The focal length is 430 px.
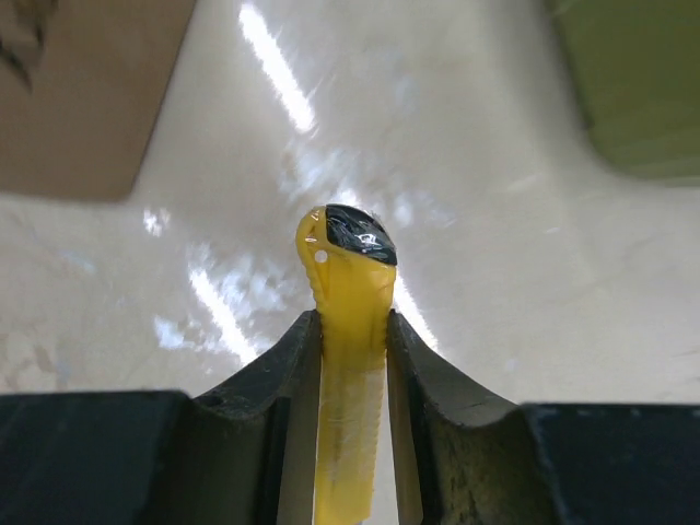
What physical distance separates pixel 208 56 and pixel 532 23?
207 mm

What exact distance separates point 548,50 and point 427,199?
12.6cm

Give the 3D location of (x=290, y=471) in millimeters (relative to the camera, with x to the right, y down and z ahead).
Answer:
(-12, 35, 74)

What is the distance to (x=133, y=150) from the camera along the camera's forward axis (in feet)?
0.799

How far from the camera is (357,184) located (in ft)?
0.904

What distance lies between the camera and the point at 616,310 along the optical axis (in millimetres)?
300

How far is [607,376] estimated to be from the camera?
11.95 inches

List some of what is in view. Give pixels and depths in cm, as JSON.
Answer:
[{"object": "yellow cutter", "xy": [350, 284], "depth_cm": 13.2}]

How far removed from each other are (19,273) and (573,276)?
35.9 cm

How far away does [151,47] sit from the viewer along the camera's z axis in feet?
0.737

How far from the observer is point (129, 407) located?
3.4cm

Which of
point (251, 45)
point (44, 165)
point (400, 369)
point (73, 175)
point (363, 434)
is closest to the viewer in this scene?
point (400, 369)

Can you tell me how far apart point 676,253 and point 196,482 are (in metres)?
0.355

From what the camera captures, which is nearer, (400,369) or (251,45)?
(400,369)

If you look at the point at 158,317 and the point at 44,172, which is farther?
the point at 158,317

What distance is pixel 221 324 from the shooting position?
0.904 feet

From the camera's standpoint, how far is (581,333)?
299mm

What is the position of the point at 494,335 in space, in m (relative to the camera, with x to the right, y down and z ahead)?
(0.093, 0.045, 0.293)
